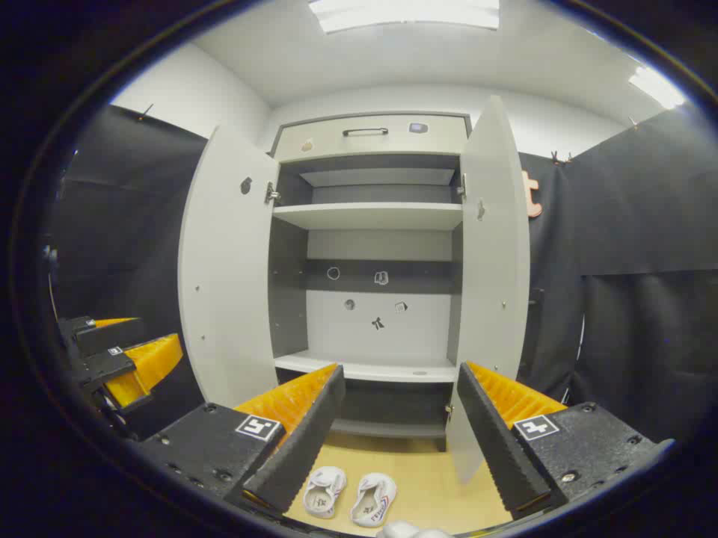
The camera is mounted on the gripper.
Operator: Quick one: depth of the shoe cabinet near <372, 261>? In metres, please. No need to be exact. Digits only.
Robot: 0.81
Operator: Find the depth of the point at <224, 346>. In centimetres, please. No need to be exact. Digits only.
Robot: 40
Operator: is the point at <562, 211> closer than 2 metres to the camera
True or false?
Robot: True
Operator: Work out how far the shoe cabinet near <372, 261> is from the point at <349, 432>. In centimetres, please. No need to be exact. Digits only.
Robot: 61
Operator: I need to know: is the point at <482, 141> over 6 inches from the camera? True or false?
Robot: True
